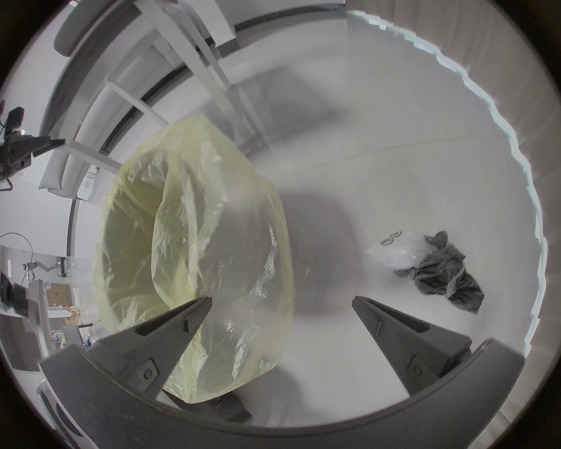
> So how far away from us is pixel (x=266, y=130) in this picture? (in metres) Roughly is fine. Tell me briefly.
Roughly 0.38 m.
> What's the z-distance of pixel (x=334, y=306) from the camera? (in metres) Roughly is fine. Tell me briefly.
Somewhere near 0.27 m.
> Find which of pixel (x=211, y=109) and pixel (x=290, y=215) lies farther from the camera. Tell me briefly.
Pixel (x=211, y=109) is further.
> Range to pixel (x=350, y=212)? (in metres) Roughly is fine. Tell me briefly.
The depth is 0.29 m.
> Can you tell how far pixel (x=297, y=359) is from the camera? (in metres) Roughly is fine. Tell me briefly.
0.26 m, roughly.
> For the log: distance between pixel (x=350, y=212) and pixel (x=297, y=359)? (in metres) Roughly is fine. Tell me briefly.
Close to 0.34 m.
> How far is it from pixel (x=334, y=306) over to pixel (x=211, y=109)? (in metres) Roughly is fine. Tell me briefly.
Roughly 0.76 m.
